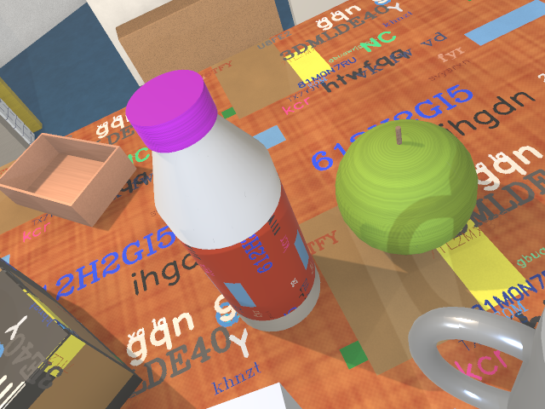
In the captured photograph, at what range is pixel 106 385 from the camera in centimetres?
23.4

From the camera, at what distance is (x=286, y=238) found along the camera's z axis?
20.5 cm

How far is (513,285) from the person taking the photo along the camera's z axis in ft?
0.76

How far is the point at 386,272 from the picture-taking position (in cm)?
25.5

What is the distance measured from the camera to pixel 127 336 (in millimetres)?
277

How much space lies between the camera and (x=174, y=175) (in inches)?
6.60

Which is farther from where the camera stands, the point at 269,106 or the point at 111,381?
the point at 269,106

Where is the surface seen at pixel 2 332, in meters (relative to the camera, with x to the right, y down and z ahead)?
(-0.130, 0.062, 0.217)

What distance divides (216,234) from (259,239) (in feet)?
0.07

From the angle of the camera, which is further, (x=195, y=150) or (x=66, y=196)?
(x=66, y=196)

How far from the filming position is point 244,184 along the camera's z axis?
174 mm

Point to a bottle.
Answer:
[225,202]

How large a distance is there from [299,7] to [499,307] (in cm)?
168.4

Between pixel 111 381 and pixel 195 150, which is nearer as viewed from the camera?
pixel 195 150

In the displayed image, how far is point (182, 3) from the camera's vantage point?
1.73 metres

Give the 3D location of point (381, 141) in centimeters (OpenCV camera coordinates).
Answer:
(5.5, -3.2, 22.5)

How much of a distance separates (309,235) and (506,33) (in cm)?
22.8

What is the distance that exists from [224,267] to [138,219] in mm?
161
